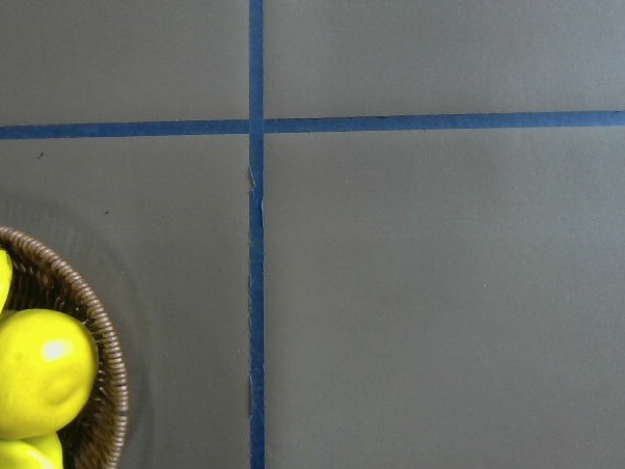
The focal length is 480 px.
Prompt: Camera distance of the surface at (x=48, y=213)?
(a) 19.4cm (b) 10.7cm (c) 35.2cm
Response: (c)

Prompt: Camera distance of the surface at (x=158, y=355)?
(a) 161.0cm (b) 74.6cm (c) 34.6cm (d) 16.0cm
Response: (c)

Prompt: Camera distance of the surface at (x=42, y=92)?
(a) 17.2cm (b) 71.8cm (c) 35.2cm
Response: (c)

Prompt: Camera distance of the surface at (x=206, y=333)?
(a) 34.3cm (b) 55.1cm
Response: (a)

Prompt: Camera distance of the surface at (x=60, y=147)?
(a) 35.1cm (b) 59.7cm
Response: (a)

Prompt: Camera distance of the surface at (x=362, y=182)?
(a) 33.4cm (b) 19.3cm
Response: (a)

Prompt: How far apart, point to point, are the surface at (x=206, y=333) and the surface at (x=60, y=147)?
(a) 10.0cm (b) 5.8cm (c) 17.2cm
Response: (c)

